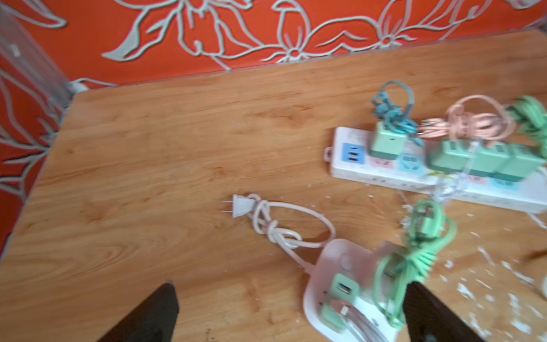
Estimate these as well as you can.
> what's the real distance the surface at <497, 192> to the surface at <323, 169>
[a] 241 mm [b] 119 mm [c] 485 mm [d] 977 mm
a
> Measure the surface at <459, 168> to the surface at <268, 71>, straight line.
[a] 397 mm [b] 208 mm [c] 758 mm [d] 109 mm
a
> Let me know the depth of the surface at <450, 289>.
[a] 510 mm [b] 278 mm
b
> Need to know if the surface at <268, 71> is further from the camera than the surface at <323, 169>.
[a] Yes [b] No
a
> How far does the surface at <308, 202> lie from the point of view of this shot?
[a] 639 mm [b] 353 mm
b
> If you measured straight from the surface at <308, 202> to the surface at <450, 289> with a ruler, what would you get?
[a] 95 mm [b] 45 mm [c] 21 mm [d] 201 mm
d
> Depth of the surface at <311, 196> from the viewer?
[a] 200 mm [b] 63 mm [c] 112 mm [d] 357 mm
d
